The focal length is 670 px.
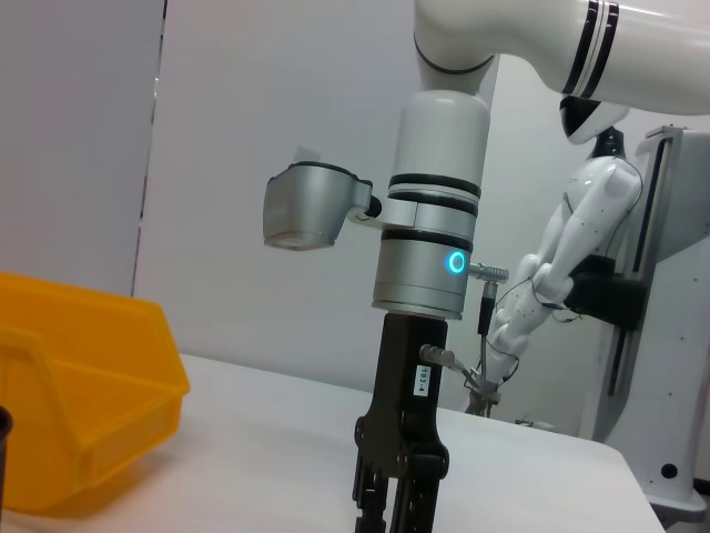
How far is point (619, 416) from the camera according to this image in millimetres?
1925

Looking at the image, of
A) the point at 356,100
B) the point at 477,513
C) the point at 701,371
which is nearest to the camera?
the point at 477,513

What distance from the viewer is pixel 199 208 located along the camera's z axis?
83.0cm

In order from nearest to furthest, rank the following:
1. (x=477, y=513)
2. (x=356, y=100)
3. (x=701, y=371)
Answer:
(x=477, y=513)
(x=356, y=100)
(x=701, y=371)

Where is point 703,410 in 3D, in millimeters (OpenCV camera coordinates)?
(985, 390, 1886)

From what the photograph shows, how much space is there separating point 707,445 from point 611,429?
643mm

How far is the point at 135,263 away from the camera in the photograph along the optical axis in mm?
851

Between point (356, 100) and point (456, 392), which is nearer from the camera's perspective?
point (356, 100)

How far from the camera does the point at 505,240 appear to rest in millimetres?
2518

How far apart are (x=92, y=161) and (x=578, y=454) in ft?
2.022

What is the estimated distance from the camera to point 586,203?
189.4 centimetres

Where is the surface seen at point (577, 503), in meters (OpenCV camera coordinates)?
(0.191, 0.195, 0.568)

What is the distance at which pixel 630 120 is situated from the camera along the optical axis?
2373 mm

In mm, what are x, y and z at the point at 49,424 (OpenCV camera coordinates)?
(-175, 91, 400)

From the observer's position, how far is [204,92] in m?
0.815

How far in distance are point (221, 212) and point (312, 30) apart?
240 mm

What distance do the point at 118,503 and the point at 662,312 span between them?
5.747 feet

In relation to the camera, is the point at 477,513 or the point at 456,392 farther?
the point at 456,392

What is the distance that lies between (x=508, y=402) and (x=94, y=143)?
2.116 metres

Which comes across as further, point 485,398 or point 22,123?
point 485,398

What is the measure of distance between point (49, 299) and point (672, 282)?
1.743 m

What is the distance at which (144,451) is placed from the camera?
1.565 feet

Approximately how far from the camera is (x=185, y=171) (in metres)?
0.829
